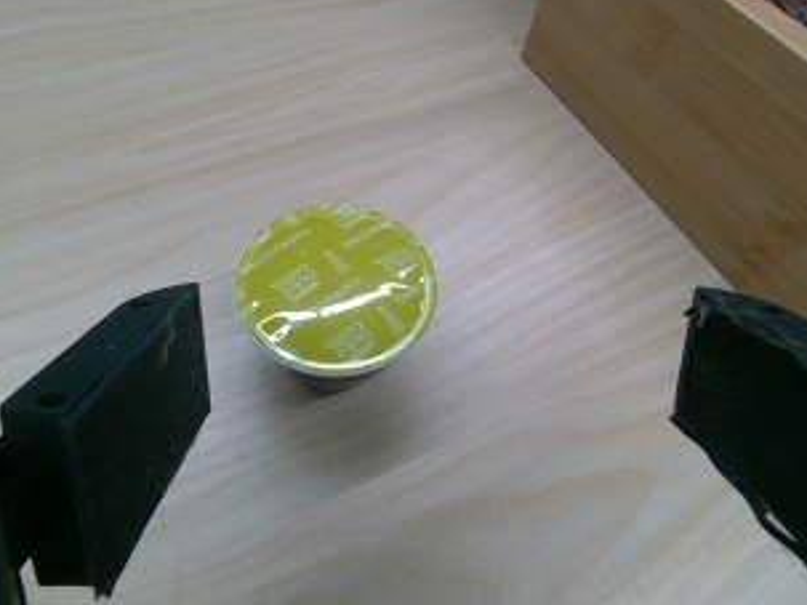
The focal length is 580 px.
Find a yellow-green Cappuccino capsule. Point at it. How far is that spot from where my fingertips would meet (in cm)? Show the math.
Where the fingertips would meet: at (440, 323), depth ≈ 11.4 cm
Yellow-green Cappuccino capsule: at (334, 278), depth ≈ 15.3 cm
Ahead = object depth - fingertip depth = 15.3 - 11.4 = 3.9 cm
Right of the fingertips ≈ -2.5 cm
Down from the fingertips ≈ -0.9 cm
Distance = √(ahead² + right² + down²) = √(3.9² + (-2.5)² + (-0.9)²) = 4.7 cm
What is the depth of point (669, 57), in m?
0.201
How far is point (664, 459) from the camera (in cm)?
17.0
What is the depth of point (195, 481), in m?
0.157
